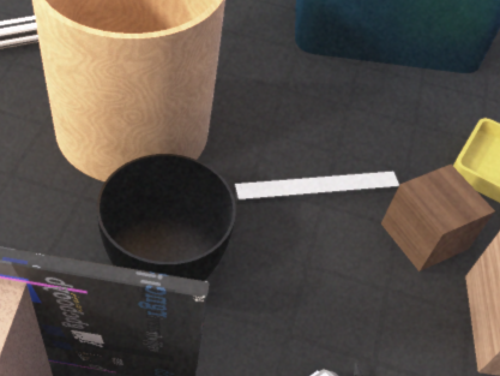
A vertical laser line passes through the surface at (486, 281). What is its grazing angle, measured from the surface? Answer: roughly 0°
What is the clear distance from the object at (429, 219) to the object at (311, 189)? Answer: roughly 1.4 centimetres
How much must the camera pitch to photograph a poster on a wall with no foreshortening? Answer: roughly 50°
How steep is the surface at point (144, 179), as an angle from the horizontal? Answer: roughly 84°
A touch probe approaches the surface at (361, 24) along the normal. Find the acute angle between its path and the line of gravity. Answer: roughly 90°
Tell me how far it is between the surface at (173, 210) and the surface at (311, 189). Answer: roughly 7.3 centimetres
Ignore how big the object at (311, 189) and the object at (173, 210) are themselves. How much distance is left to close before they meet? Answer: roughly 1.7 centimetres
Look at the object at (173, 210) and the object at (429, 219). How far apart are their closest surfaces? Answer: roughly 8.1 centimetres
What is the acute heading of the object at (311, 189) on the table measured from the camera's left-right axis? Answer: roughly 12°
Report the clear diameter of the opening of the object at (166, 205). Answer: roughly 6.0 centimetres
